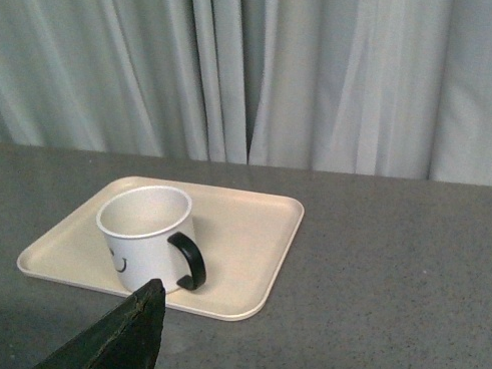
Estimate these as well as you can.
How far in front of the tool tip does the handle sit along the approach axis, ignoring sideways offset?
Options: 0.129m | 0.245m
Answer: 0.245m
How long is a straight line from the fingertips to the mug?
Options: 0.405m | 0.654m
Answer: 0.405m
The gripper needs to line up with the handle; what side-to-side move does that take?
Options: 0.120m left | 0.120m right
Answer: 0.120m left
